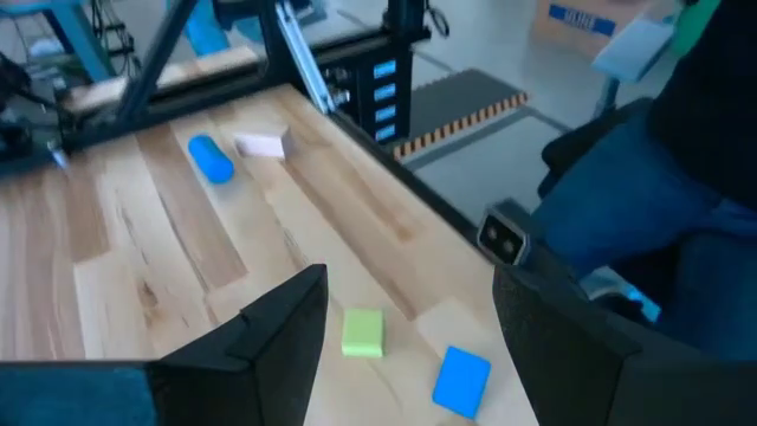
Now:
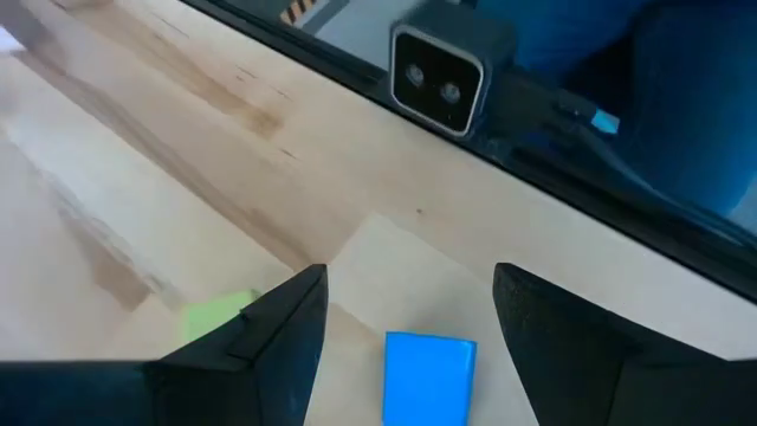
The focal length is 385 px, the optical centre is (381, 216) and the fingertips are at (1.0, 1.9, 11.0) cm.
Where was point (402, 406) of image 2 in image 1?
[444, 389]
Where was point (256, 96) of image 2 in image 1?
[401, 218]
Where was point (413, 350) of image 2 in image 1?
[457, 362]
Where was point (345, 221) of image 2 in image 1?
[435, 297]
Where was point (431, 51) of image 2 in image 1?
[502, 226]
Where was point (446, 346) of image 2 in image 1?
[475, 360]
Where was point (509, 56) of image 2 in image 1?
[542, 237]
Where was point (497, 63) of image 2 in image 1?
[533, 238]
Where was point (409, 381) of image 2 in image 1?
[452, 376]
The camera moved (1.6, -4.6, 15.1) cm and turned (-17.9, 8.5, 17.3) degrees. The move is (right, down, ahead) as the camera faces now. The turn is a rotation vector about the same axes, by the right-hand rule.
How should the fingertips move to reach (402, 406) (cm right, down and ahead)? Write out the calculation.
In image 1: (444, 389)
Lens distortion: small
Without the rotation = (444, 389) rotated by (17.9, -8.5, -17.3) degrees = (411, 243)
Parallax in y = 243 − 406 = -163 px
Pixels from centre = 243 − 216 = 27 px
Depth = (focal length × move down − pixels from centre × move ahead) ÷ parallax = (385 × (-4.6) − 27 × 15.1) ÷ (-163) = (-1771 − 407.7) ÷ (-163) = -2178.7 ÷ (-163) = 13.4 cm
Right of the camera = (x − centre x) × depth ÷ focal length = (402 − 381) × 13.4 ÷ 385 = 0.7 cm
Down from the camera = (y − centre y) × depth ÷ focal length = (406 − 216) × 13.4 ÷ 385 = 6.6 cm
From the fingertips = (right, down, depth) − fingertips = (0.7, 6.6, 13.4) − (1.0, 1.9, 11.0) = (-0.3, 4.7, 2.4) cm
Between the fingers? no
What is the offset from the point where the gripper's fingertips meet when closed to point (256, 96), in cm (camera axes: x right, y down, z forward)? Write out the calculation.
In image 1: (401, 218)
Lens distortion: small
Without the rotation = (401, 218) rotated by (17.9, -8.5, -17.3) degrees = (325, 98)
Parallax in x = 325 − 256 = 69 px
Pixels from centre = 325 − 381 = -56 px
Depth = (focal length × move right − pixels from centre × move ahead) ÷ parallax = (385 × 1.6 − (-56) × 15.1) ÷ 69 = (616 − (-845.6)) ÷ 69 = 1461.6 ÷ 69 = 21.2 cm
Right of the camera = (x − centre x) × depth ÷ focal length = (256 − 381) × 21.2 ÷ 385 = -6.9 cm
Down from the camera = (y − centre y) × depth ÷ focal length = (96 − 216) × 21.2 ÷ 385 = -6.6 cm
From the fingertips = (right, down, depth) − fingertips = (-6.9, -6.6, 21.2) − (1.0, 1.9, 11.0) = (-7.9, -8.5, 10.2) cm
Between the fingers? no
